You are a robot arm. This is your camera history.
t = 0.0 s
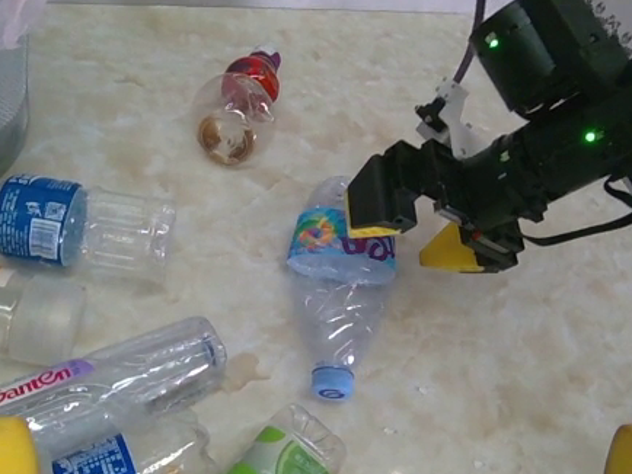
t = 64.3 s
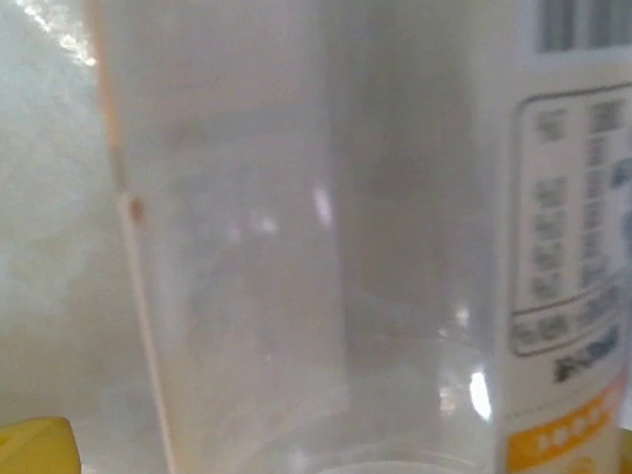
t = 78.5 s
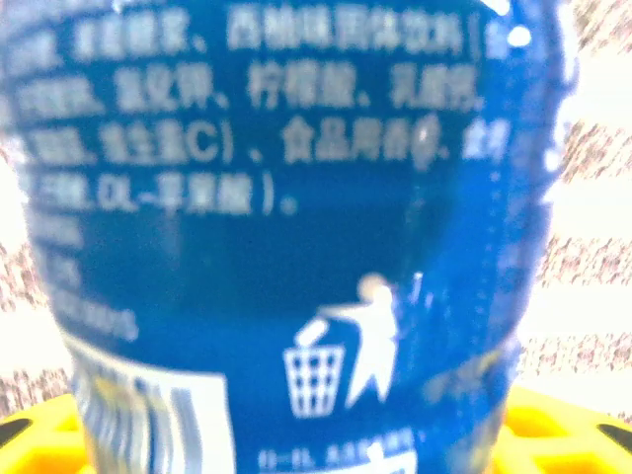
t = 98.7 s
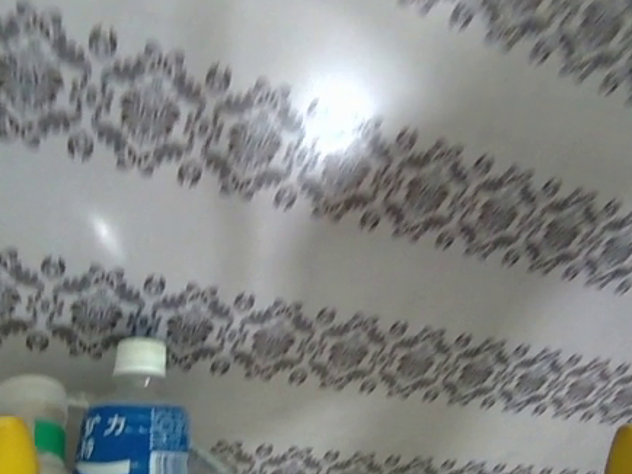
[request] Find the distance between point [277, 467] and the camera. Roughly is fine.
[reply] approximately 47 cm
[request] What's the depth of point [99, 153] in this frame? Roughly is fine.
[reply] approximately 31 cm
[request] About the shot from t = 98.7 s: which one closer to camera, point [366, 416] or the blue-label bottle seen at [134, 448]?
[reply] the blue-label bottle seen at [134, 448]
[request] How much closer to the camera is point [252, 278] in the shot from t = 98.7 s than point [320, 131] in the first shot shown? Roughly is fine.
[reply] 24 cm
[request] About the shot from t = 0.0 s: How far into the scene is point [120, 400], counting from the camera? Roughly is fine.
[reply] approximately 36 cm
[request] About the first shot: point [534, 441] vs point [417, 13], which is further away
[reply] point [417, 13]
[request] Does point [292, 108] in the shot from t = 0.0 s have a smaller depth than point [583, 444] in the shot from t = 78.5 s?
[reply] no
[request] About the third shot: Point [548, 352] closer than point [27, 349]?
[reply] no
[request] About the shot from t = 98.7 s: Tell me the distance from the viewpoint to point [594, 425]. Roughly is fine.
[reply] approximately 54 cm
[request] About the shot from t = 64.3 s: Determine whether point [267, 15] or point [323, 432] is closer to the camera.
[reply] point [267, 15]
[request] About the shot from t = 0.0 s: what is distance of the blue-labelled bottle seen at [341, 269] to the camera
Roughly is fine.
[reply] approximately 48 cm
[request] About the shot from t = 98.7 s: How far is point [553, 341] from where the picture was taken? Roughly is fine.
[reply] approximately 47 cm
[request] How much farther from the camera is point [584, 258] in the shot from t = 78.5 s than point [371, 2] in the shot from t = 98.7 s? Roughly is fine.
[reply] 17 cm
